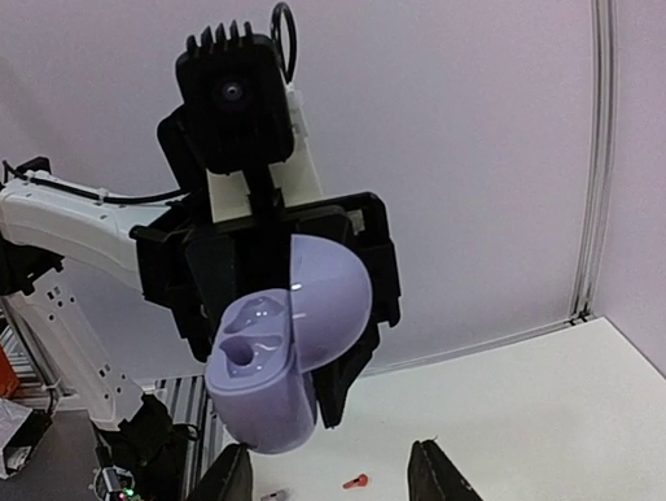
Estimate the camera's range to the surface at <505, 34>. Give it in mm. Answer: 555 mm
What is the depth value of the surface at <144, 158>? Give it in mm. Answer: 569 mm
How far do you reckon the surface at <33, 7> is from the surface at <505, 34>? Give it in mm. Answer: 675 mm
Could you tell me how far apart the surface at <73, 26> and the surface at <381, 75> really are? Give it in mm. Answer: 431 mm
